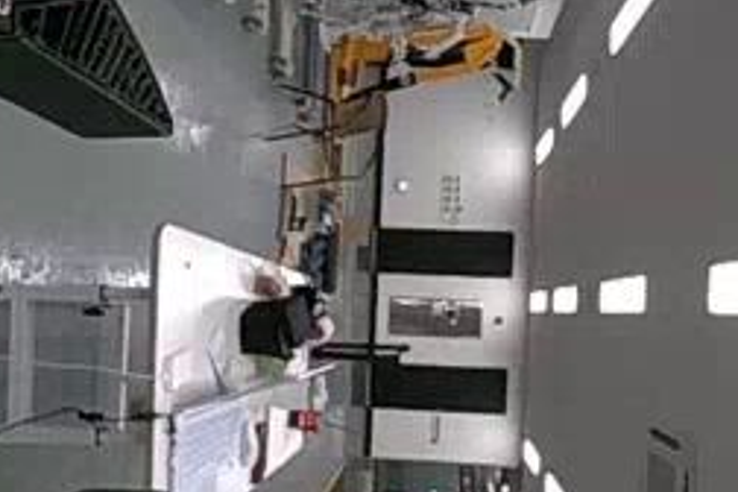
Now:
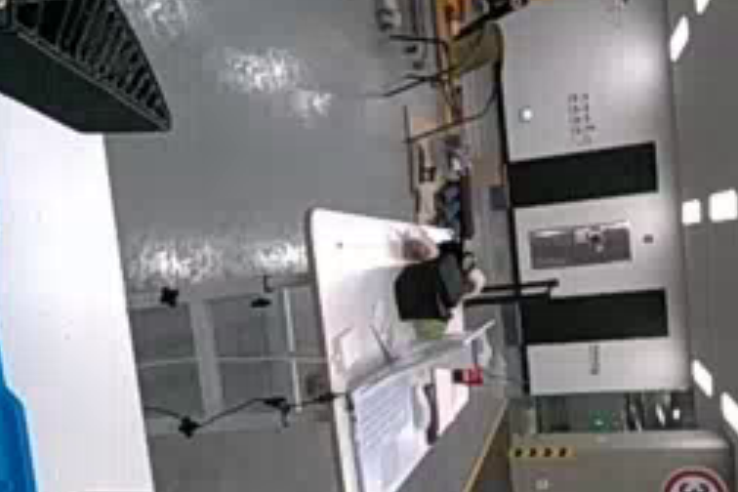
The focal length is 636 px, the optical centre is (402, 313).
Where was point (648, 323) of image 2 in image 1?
[489, 400]
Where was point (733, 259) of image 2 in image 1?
[569, 348]
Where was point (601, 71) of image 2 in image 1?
[474, 159]
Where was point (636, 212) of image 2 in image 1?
[491, 294]
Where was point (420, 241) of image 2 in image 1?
[272, 278]
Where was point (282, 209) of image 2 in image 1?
[138, 229]
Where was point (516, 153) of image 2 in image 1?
[387, 220]
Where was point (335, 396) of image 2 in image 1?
[156, 416]
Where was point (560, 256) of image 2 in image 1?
[416, 324]
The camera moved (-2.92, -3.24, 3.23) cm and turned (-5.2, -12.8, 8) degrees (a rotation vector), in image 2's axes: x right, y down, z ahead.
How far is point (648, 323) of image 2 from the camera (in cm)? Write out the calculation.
In image 1: (489, 400)
Lens distortion: small
With the camera's turn undone = (489, 400) rotated by (5.2, 12.8, -8) degrees = (647, 321)
Disparity in y = 321 - 323 = -2 px, too small to triangulate
Estimated depth ≈ 939.7 cm
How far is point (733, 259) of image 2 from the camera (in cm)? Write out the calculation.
In image 1: (569, 348)
Lens distortion: small
With the camera's turn undone = (569, 348) rotated by (5.2, 12.8, -8) degrees = (733, 254)
Disparity in y = 254 - 259 = -5 px, too small to triangulate
Estimated depth ≈ 659.7 cm
